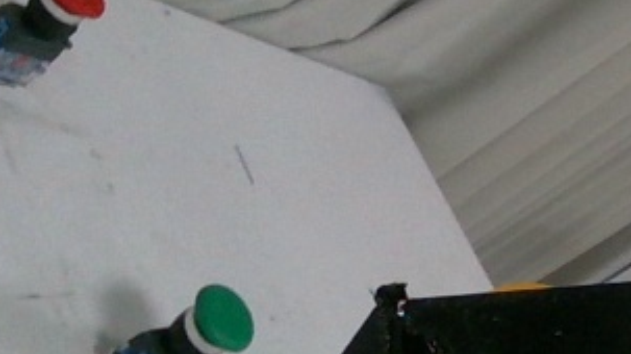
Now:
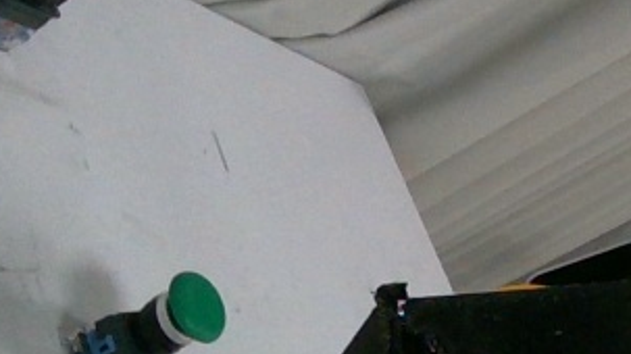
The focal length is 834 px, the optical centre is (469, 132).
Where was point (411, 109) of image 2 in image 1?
[435, 106]
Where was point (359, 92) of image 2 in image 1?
[381, 94]
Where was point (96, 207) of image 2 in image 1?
[124, 228]
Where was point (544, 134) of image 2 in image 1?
[571, 119]
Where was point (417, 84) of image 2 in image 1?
[438, 81]
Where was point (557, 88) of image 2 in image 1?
[578, 72]
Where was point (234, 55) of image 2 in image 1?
[252, 68]
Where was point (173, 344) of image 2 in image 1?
out of view
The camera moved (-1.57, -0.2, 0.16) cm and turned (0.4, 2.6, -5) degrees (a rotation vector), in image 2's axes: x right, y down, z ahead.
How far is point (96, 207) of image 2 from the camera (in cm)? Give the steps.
Match in image 1: (124, 228)
Lens distortion: small
Without the rotation = (124, 228) rotated by (-0.4, -2.6, 5) degrees = (71, 203)
Parallax in x = 71 - 96 = -25 px
Pixels from centre = 71 - 469 = -398 px
Depth = (focal length × move right - pixels from centre × move ahead) / parallax = (834 × (-1.57) - (-398) × 0.16) / (-25) = (-1309.38 - (-63.68)) / (-25) = -1245.7 / (-25) = 49.8 cm
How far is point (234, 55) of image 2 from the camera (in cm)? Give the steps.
Match in image 1: (252, 68)
Lens distortion: small
Without the rotation = (252, 68) rotated by (-0.4, -2.6, 5) degrees = (218, 53)
Parallax in x = 218 - 234 = -16 px
Pixels from centre = 218 - 469 = -251 px
Depth = (focal length × move right - pixels from centre × move ahead) / parallax = (834 × (-1.57) - (-251) × 0.16) / (-16) = (-1309.38 - (-40.16)) / (-16) = -1269.22 / (-16) = 79.3 cm
